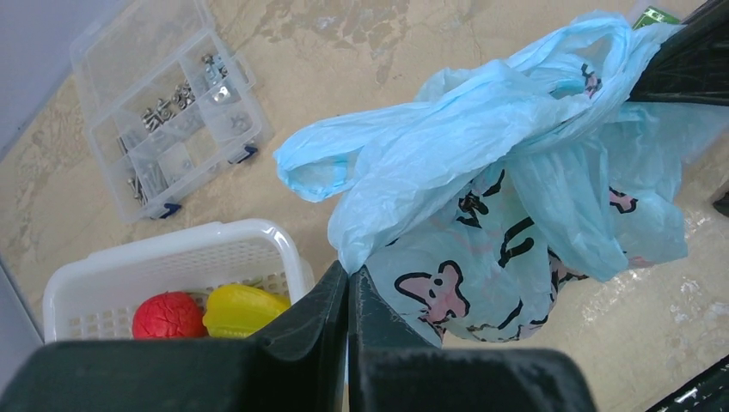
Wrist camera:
Seen from the wrist camera, if the arm fetches the red fruit @ (168, 317) and brings it back to the gripper's starting point, is the trip back a move to the left?
no

If grasping right here misses the yellow fruit @ (244, 308), should the retry be further to the left or right in the camera view?
left

